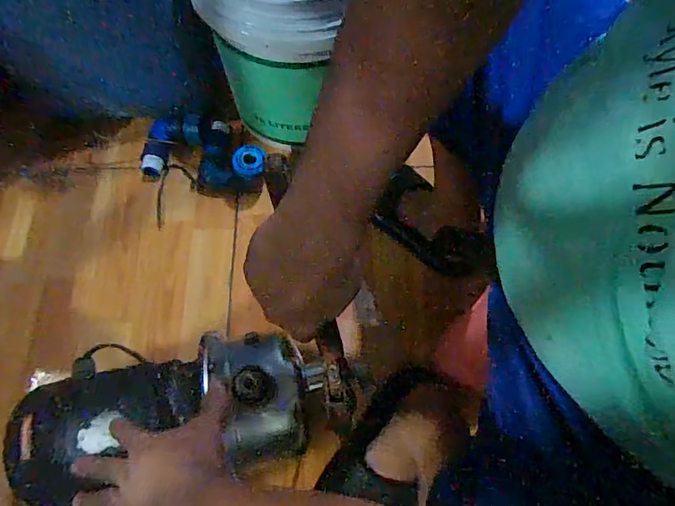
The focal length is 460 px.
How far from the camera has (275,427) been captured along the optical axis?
20.74 inches

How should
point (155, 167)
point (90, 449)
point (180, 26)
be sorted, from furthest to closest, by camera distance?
point (155, 167)
point (180, 26)
point (90, 449)

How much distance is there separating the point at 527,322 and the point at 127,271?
661mm

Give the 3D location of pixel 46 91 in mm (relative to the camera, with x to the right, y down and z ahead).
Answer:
(-452, -251, 705)

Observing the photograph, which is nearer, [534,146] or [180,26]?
[534,146]

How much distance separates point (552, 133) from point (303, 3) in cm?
37.5

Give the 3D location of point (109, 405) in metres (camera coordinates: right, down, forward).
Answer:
(-0.237, 0.159, 0.480)

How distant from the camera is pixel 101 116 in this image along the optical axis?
76.1 cm

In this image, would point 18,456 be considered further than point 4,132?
No

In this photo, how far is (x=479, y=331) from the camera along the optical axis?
1.772 feet

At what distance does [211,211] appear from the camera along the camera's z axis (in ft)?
2.512

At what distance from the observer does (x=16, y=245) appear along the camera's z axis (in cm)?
72.7

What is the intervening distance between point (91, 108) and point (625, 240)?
2.578 feet

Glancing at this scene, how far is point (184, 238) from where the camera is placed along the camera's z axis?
2.402ft

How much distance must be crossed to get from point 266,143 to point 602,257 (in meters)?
0.670

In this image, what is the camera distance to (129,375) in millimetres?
504

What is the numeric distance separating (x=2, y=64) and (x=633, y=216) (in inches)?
31.81

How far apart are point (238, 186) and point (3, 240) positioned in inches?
14.82

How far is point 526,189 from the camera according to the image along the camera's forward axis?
0.299 meters

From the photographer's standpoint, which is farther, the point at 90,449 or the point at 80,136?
the point at 80,136

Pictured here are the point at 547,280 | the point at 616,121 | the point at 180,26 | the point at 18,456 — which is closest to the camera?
the point at 616,121

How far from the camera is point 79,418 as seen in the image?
47.2cm

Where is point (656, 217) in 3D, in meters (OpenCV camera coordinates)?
(0.153, -0.017, 0.222)
